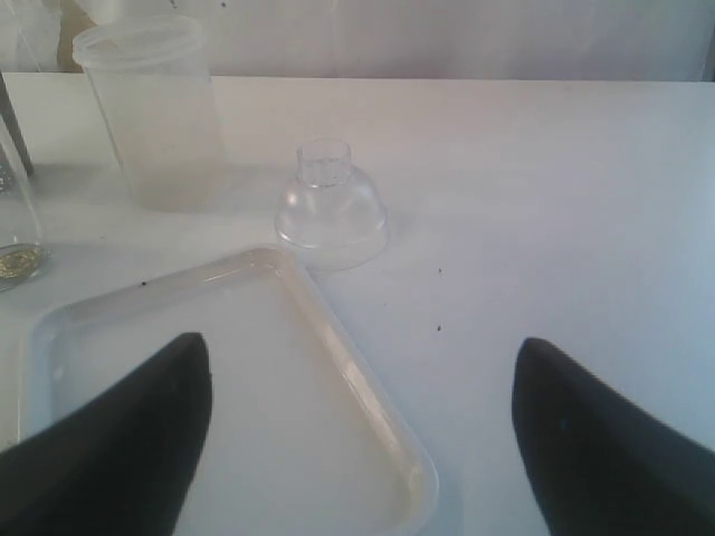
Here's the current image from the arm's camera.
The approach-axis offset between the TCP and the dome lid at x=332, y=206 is 28 centimetres.
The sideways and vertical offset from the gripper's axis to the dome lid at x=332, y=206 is 2 centimetres to the left and 4 centimetres down.
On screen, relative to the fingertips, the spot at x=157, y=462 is lower.
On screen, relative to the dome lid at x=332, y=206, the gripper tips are lower.
